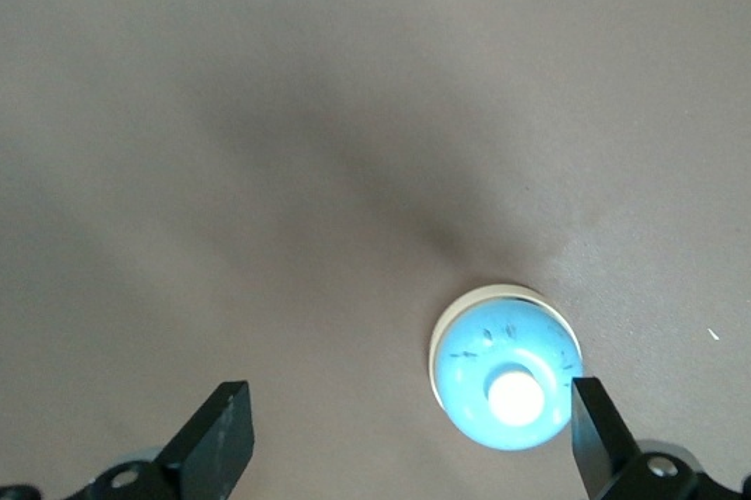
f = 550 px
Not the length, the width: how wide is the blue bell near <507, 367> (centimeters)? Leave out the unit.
5.9

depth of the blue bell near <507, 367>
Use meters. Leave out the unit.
0.199

